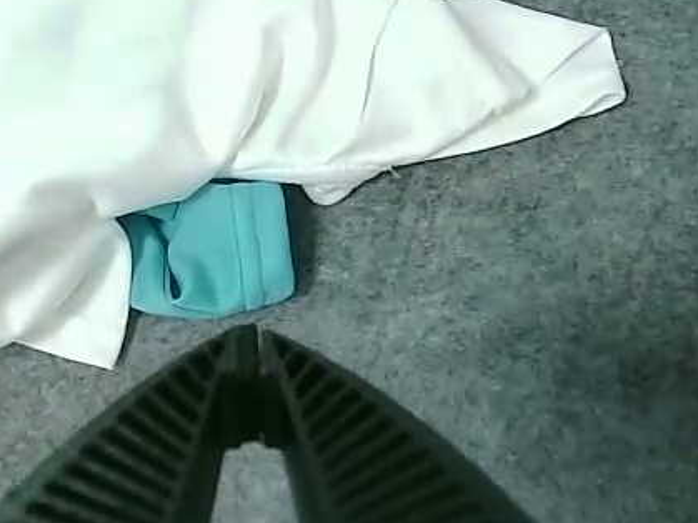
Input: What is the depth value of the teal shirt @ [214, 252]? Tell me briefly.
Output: 25.4cm from the camera.
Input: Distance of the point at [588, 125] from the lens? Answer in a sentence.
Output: The camera is 26.2cm from the point at [588, 125].
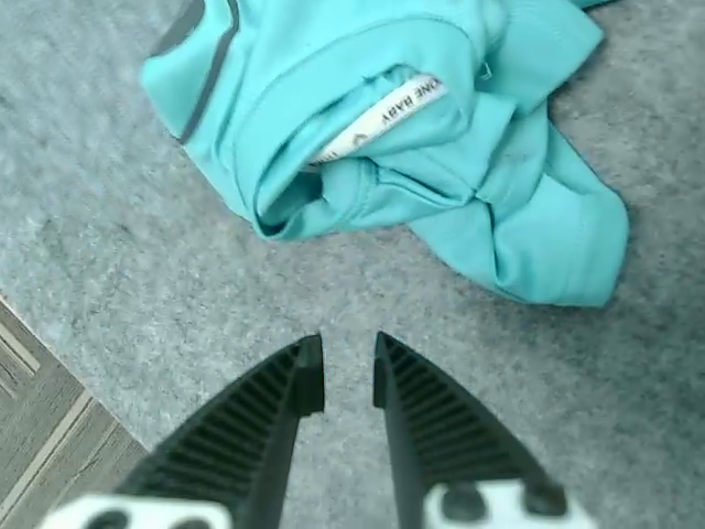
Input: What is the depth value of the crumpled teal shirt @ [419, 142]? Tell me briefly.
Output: 18.1cm from the camera.
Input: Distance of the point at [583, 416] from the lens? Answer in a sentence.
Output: The camera is 20.3cm from the point at [583, 416].
